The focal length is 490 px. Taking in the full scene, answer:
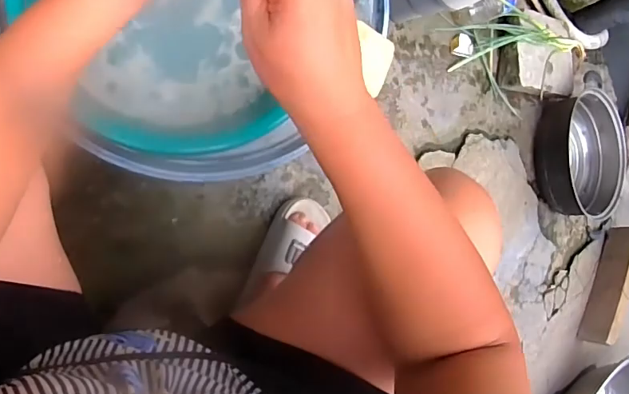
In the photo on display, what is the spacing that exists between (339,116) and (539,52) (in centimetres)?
94.4

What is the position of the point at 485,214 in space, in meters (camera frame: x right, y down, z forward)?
(0.163, 0.020, 0.443)

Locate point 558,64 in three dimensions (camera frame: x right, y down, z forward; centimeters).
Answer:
(62.0, -28.0, 106.8)

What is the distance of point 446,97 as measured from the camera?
1003 millimetres

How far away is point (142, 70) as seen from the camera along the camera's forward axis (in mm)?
494

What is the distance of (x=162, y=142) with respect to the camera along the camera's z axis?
1.722ft

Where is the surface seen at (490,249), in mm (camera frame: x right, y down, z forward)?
(167, 51, 438)

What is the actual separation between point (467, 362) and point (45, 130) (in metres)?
0.34

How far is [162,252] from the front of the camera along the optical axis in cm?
75.5

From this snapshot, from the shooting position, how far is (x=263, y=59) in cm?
29.9

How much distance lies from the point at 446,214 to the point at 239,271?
20.34 inches

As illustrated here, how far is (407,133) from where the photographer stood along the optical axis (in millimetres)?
959

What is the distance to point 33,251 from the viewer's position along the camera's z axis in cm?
34.5

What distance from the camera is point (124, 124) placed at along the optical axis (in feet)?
1.64

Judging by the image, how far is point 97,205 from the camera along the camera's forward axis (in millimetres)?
715
